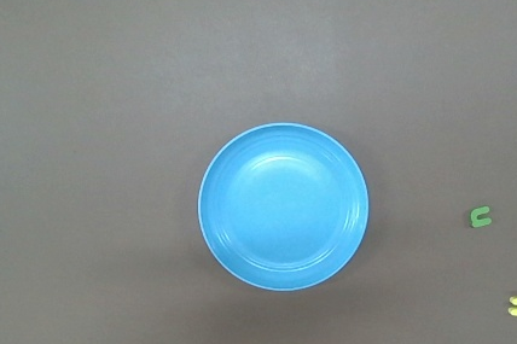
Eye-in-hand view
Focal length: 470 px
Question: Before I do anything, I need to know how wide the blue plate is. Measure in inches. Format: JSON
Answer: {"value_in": 7.7}

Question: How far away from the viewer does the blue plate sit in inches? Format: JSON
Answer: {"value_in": 22.1}

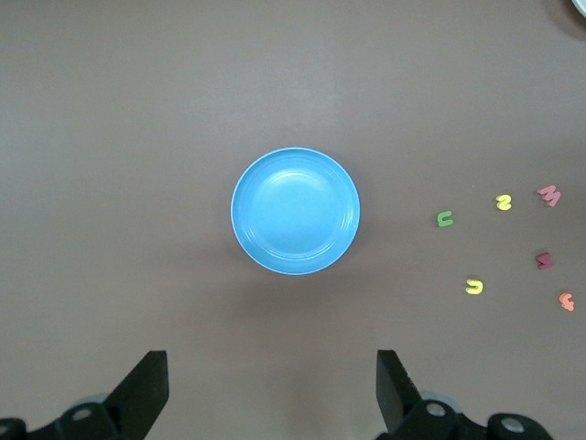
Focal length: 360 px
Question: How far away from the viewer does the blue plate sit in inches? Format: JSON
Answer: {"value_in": 22.1}

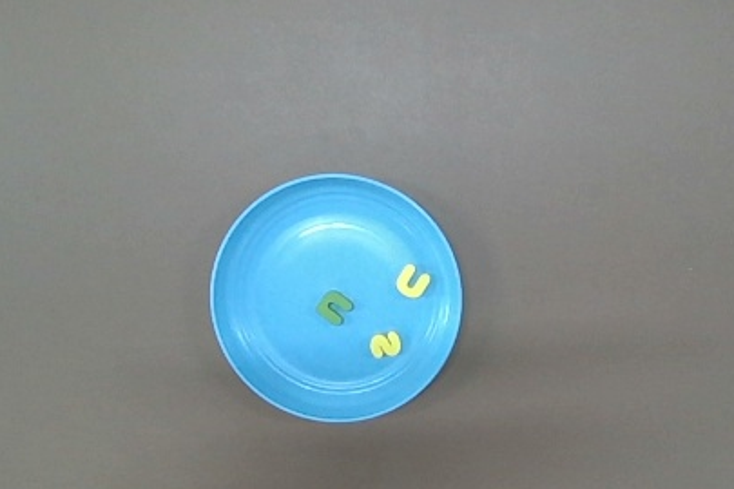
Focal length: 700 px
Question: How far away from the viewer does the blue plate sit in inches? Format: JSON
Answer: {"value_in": 22.6}

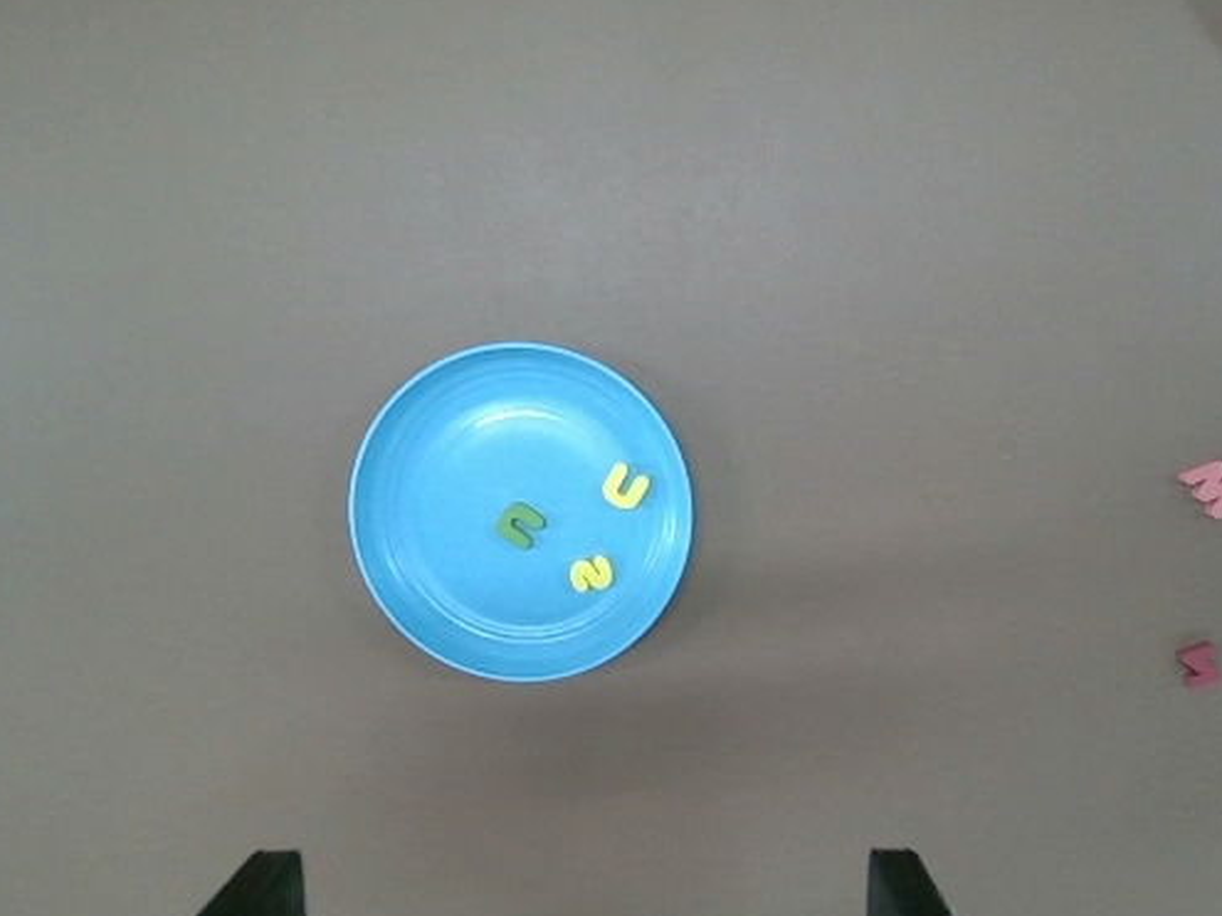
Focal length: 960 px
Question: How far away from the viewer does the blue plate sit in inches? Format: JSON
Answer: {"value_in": 22.5}

